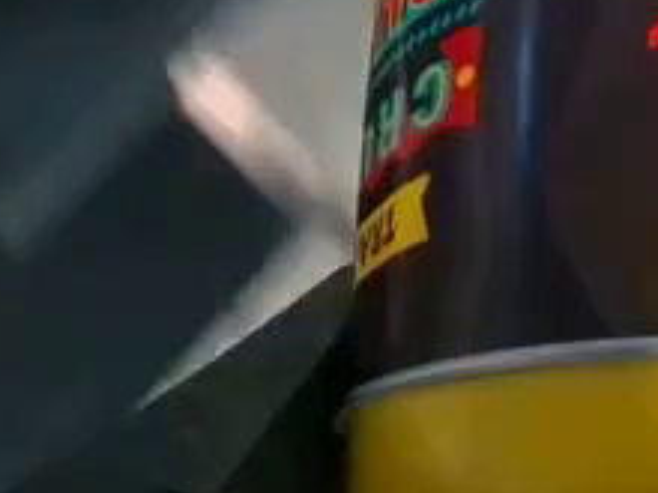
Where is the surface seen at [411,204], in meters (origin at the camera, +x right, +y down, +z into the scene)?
(0.007, -0.004, 0.083)

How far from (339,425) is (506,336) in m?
0.019

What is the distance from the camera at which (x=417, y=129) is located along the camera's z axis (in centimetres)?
8.5

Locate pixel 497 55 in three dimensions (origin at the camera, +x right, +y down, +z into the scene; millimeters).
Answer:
(14, -16, 81)

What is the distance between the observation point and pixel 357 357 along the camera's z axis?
0.085m

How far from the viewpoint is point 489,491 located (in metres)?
0.070

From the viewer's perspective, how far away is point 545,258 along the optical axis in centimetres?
7.3

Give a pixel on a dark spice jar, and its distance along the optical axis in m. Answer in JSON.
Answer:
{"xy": [590, 46], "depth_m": 0.077}

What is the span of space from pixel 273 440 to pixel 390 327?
0.045 ft

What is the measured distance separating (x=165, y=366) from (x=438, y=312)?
0.161 meters

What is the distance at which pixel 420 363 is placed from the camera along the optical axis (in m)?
0.076

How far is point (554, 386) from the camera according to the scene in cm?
6.9

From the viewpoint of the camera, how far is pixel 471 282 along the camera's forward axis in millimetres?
75

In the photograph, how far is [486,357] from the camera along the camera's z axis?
72mm
